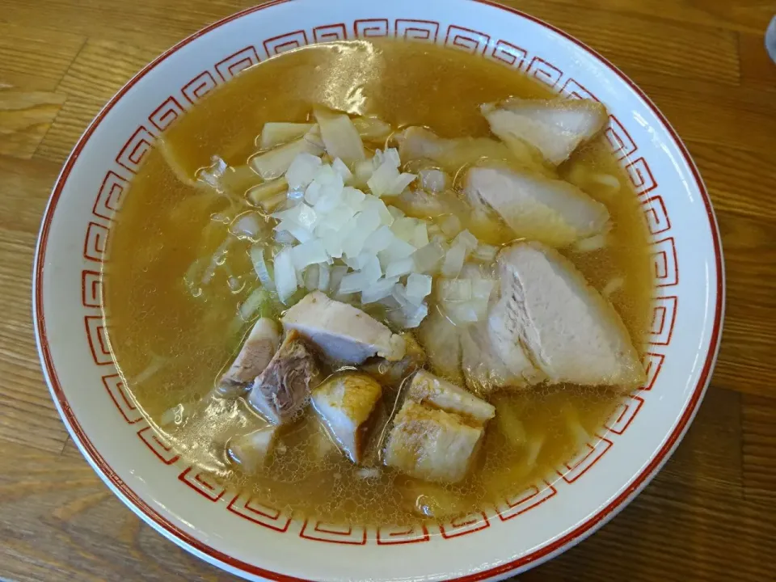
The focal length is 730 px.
Input: Give an estimate of the overall length of the chopped white onion near (284, 275). Report lengths in centimeters.
Output: 1.6 cm
Input: distance camera the thick chashu slice near (563, 320)
A) 100.4 cm
B) 47.2 cm
C) 22.2 cm
Output: C)
